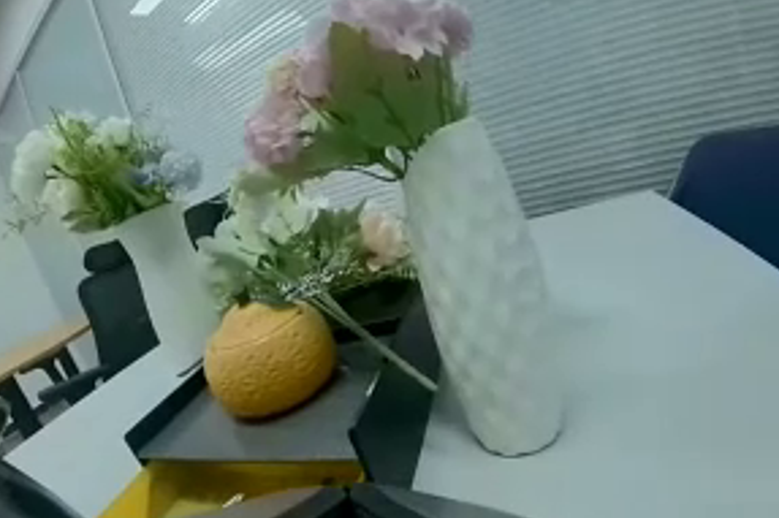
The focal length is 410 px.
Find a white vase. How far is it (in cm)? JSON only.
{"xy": [481, 275], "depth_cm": 20.6}
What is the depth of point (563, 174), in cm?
92.7
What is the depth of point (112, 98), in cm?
169.5
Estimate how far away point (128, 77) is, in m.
1.578
